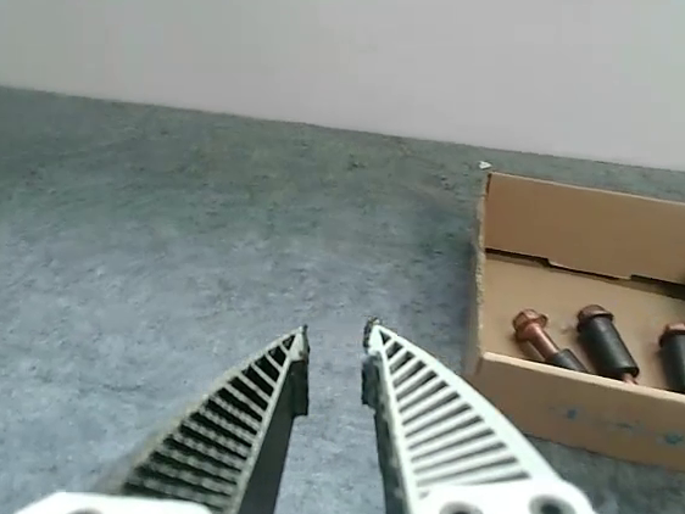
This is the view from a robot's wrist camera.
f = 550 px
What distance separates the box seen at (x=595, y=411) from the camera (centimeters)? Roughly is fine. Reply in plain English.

The distance between the lens and the box seen at (x=595, y=411) is 25 centimeters.

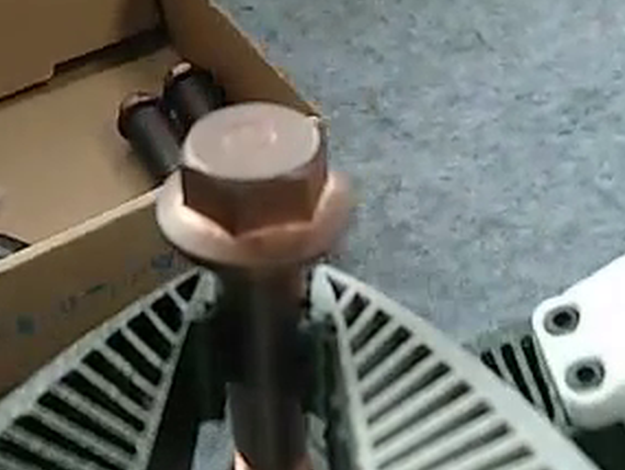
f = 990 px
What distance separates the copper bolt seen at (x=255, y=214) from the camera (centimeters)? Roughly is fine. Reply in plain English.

The distance between the lens and the copper bolt seen at (x=255, y=214) is 10 centimeters.

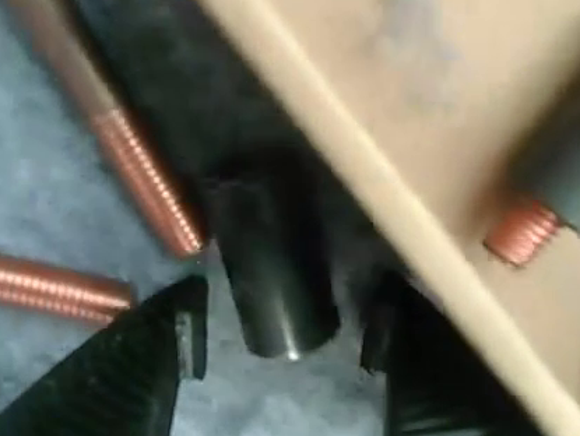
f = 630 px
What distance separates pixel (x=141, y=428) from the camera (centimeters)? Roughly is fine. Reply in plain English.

The distance between the lens and pixel (x=141, y=428) is 9 centimeters.

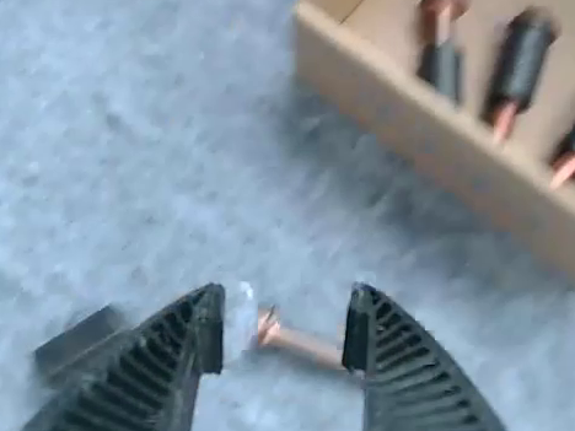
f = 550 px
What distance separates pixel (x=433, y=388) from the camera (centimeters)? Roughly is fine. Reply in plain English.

The distance between the lens and pixel (x=433, y=388) is 9 centimeters.

